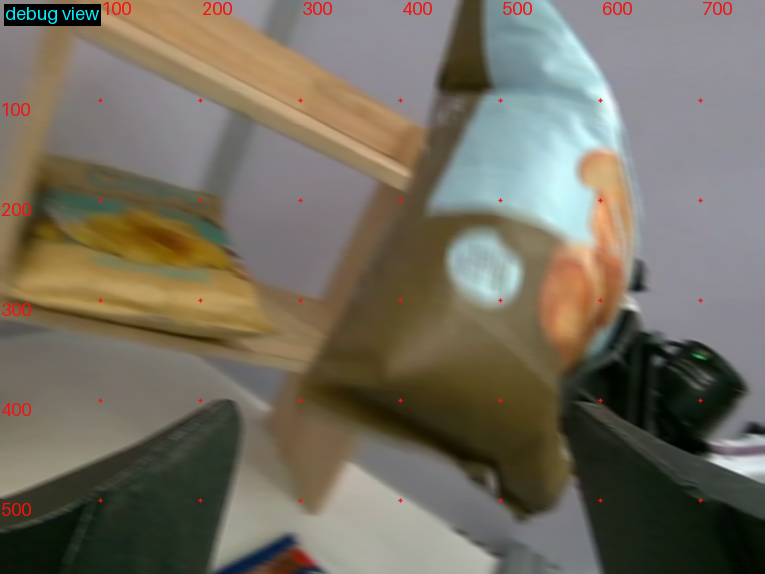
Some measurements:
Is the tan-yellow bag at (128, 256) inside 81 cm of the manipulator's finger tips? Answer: Yes
